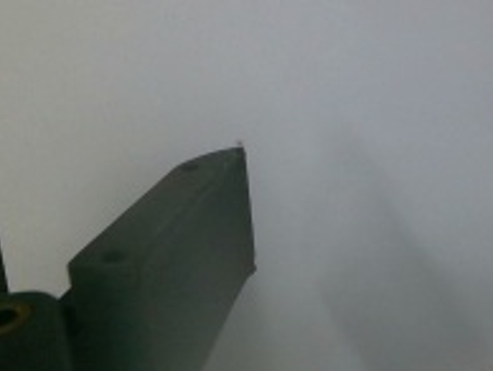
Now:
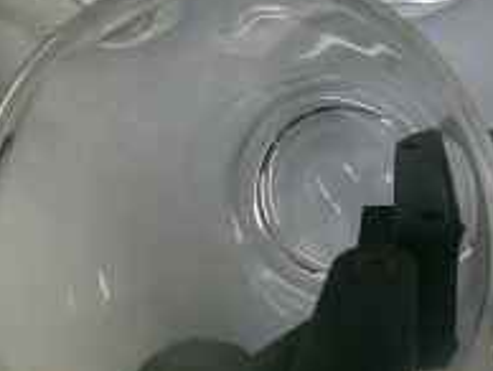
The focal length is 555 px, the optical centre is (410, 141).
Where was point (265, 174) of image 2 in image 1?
out of view
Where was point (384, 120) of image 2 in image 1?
out of view
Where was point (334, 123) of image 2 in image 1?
out of view
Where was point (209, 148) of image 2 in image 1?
out of view
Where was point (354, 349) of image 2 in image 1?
on the gripper
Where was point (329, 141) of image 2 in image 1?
out of view
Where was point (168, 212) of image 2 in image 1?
out of view
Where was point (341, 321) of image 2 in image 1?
on the gripper
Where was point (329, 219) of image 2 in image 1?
out of view
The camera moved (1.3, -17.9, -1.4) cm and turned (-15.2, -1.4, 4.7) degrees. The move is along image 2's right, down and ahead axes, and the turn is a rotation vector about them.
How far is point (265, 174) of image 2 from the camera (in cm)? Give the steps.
Match in image 1: out of view, so can't triangulate
Depth ≈ 16.4 cm
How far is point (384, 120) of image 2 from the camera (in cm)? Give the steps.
Match in image 1: out of view, so can't triangulate
Depth ≈ 16.3 cm
